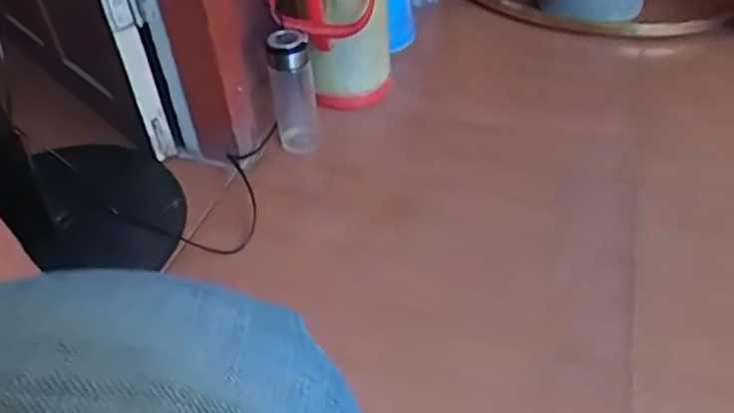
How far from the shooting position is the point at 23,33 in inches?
47.86

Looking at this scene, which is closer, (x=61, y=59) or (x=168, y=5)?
(x=168, y=5)

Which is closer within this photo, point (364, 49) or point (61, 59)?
point (364, 49)

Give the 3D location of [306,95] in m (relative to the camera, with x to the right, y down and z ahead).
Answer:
(-0.096, -0.177, 1.006)

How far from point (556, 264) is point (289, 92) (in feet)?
1.567

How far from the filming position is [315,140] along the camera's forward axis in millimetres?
1058

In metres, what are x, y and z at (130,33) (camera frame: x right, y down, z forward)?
(-0.328, -0.240, 0.876)

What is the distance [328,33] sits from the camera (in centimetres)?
94.9

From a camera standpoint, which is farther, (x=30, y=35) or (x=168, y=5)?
(x=30, y=35)

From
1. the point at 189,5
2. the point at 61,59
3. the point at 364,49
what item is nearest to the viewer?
the point at 189,5

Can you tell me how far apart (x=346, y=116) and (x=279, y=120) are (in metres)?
0.128

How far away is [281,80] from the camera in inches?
37.07

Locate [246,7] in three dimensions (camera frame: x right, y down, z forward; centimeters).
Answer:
(-18.1, -29.9, 95.0)

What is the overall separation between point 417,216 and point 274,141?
261 millimetres

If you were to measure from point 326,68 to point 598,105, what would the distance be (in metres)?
0.451

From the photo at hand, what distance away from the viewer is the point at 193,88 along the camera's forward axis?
3.095 feet

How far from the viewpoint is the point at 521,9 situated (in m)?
1.239

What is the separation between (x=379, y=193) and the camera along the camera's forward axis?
1007mm

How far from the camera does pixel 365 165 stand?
1.005 metres

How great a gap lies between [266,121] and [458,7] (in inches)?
24.47

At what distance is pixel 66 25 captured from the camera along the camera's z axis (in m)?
0.991

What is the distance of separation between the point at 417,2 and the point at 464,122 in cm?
43.3

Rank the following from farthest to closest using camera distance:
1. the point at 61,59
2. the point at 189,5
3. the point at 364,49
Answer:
the point at 61,59, the point at 364,49, the point at 189,5
